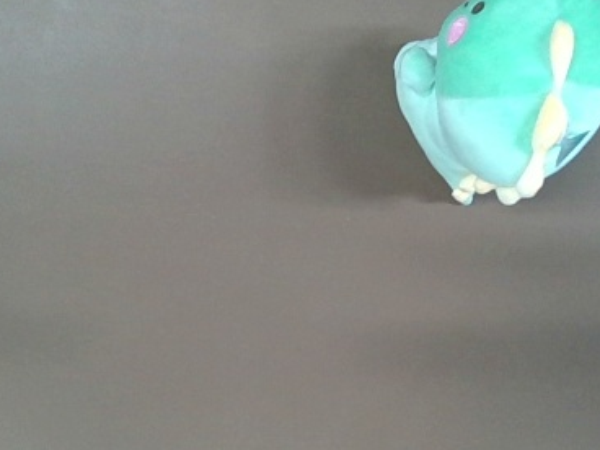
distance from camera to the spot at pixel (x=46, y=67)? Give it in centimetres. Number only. 52.0
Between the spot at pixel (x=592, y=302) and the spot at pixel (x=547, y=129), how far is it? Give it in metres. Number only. 0.267
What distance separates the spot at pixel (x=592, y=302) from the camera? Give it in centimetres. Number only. 55.2
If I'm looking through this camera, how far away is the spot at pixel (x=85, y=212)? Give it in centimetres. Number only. 54.3
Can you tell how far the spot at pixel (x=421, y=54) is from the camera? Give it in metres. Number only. 0.428
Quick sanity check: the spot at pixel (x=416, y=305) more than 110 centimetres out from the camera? no
